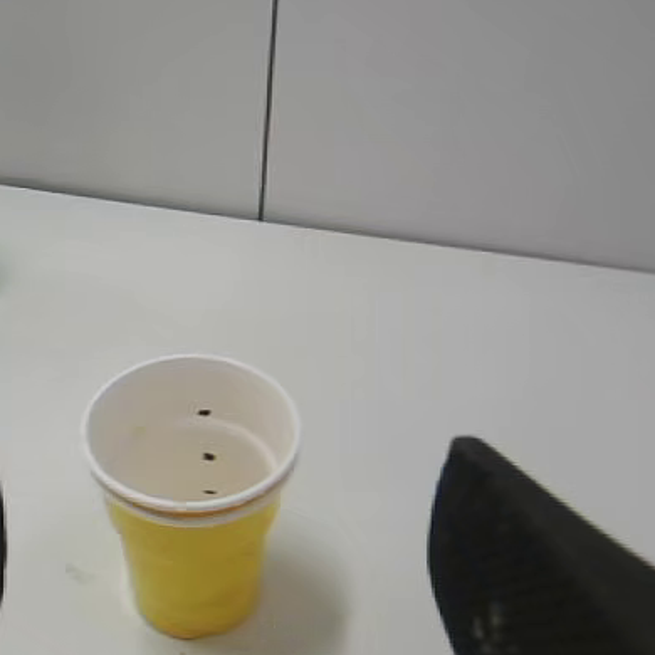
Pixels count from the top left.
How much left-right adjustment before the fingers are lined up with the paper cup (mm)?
left by 9 millimetres
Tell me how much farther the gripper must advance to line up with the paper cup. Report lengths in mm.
158 millimetres
